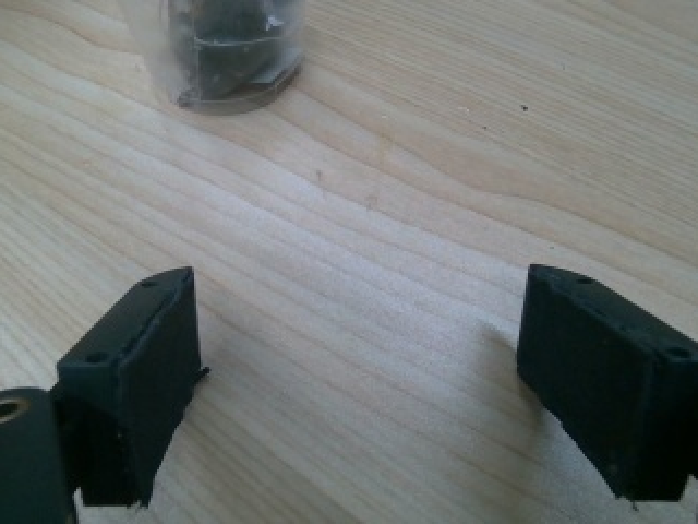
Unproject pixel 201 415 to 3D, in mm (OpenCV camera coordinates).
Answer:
(-31, 32, 98)

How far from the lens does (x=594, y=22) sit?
170 mm

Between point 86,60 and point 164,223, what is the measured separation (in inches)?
2.99

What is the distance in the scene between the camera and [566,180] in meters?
0.134

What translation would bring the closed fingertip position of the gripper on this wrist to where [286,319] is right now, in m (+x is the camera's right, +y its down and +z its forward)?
(-0.016, 0.007, -0.003)

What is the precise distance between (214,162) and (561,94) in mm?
108

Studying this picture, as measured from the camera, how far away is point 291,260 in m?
0.117

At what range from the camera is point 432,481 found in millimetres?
94

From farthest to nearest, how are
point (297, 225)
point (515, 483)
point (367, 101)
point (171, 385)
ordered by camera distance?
1. point (367, 101)
2. point (297, 225)
3. point (515, 483)
4. point (171, 385)

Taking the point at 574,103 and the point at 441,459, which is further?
the point at 574,103

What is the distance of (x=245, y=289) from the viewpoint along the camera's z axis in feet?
0.370

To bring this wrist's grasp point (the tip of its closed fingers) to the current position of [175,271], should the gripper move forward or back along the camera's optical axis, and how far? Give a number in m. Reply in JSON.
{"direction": "back", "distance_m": 0.028}

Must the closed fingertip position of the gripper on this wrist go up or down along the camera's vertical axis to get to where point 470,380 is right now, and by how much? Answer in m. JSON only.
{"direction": "down", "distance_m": 0.019}

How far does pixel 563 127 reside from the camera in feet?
0.474

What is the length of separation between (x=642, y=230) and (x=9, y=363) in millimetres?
157

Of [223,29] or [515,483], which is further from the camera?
[223,29]

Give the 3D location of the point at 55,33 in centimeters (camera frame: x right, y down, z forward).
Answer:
(-10.2, -8.0, 15.7)

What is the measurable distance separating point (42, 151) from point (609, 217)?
15.8 centimetres

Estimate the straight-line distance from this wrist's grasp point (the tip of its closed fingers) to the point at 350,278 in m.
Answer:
0.004

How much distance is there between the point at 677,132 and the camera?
145mm

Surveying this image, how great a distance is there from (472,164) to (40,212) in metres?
0.118

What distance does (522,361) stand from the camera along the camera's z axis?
0.344ft

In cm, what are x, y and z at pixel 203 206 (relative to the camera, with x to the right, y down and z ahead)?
(-3.9, -1.5, 12.4)

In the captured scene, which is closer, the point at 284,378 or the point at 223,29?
the point at 284,378

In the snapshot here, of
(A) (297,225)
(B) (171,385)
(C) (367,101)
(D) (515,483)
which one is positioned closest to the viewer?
(B) (171,385)

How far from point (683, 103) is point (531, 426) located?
116 millimetres

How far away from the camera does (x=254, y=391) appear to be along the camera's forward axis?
0.101 metres
